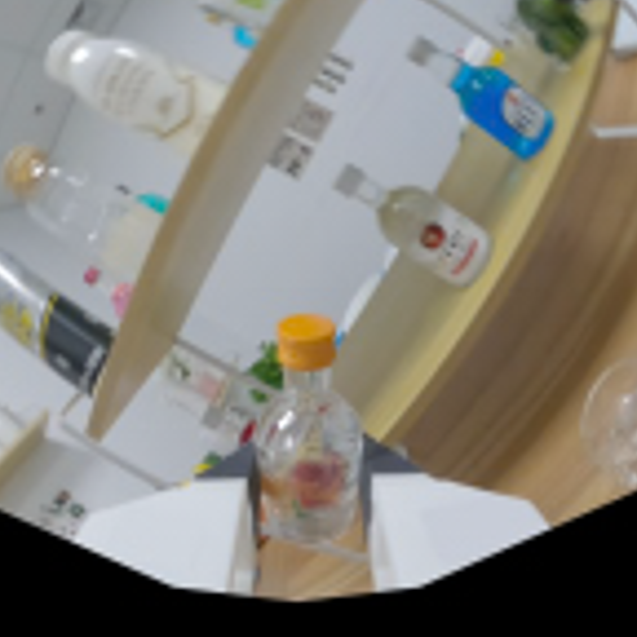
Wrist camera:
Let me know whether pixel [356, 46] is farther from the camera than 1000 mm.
Yes.
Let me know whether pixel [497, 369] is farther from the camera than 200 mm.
Yes.
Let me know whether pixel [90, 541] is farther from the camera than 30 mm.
Yes.
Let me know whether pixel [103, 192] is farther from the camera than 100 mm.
Yes.
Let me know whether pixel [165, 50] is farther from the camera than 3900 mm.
No.
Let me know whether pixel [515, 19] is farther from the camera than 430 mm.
No.
